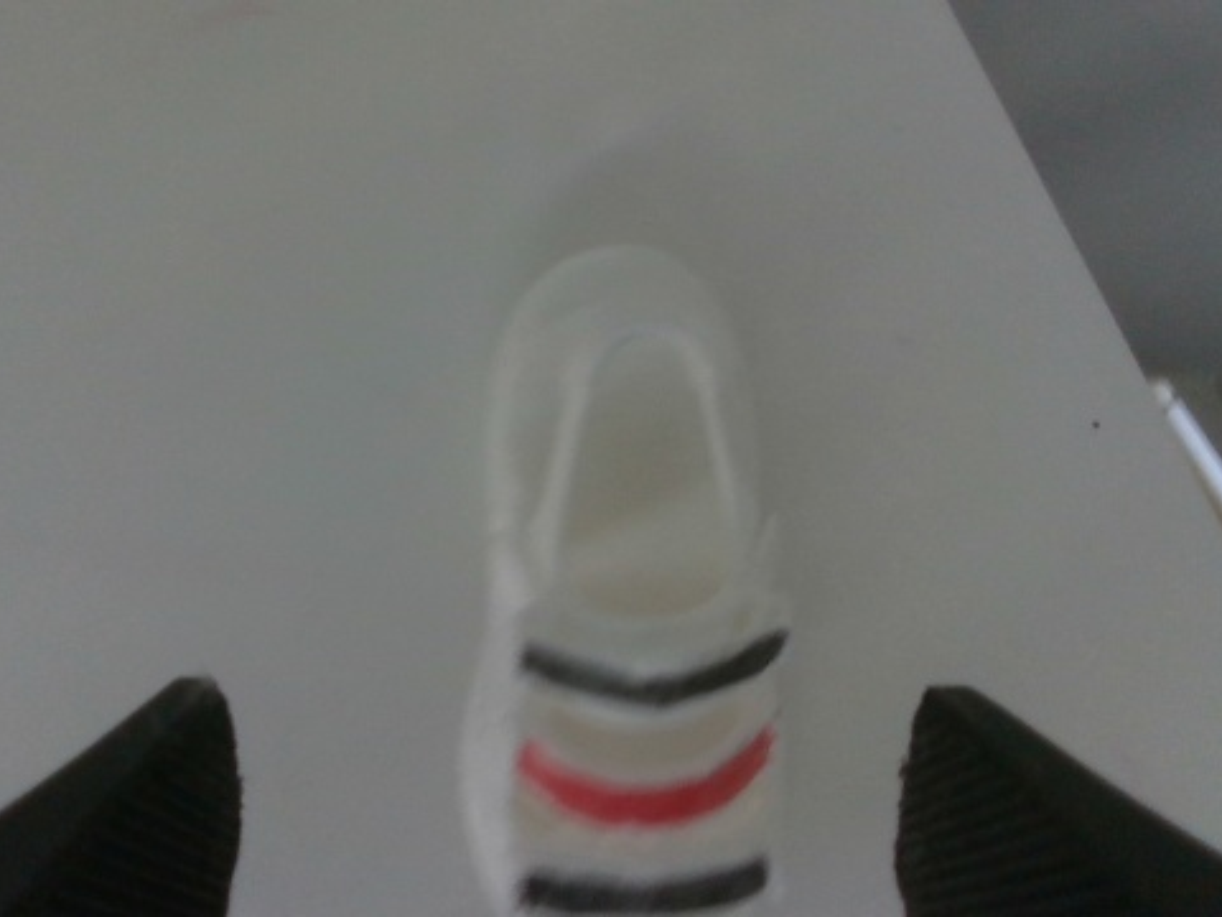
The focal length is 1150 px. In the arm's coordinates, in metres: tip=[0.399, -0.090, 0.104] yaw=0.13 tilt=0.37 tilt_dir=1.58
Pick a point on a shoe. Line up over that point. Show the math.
Shoe: pixel (619, 760)
Where the gripper would land: (530, 681)
Offset right in the picture ~ 0.014 m
Offset up in the picture ~ -0.012 m
Picture right, in the arm's axes = (cos(yaw), sin(yaw)) = (cos(0.13), sin(0.13)) = (0.992, 0.130)
Picture up, in the arm's axes = (-sin(yaw), cos(yaw)) = (-0.130, 0.992)
Move = offset right * picture right + offset up * picture up = 0.014 * (0.992, 0.130) + (-0.012) * (-0.130, 0.992) = (0.015, -0.010) m
New position = tip + move = (0.399, -0.090) + (0.015, -0.010) = (0.414, -0.100) m
Length of the move = sqrt(0.015**2 + (-0.010)**2) = 0.018 m
Lined up already (within 0.02 m)? 0.018 < 0.02, so yes
